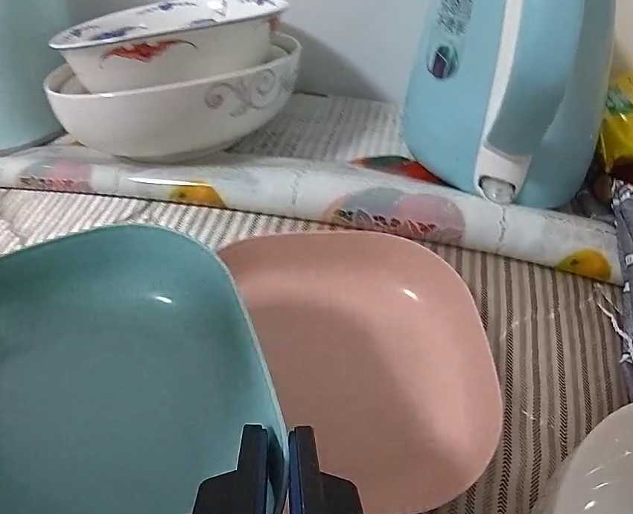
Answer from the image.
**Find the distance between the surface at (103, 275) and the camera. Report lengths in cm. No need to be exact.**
17

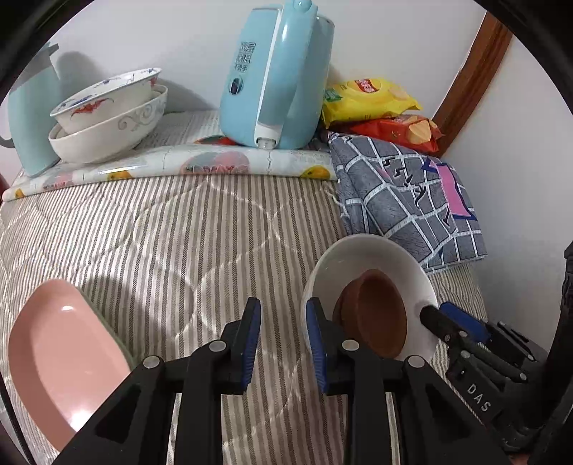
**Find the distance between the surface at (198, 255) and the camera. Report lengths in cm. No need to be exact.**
19

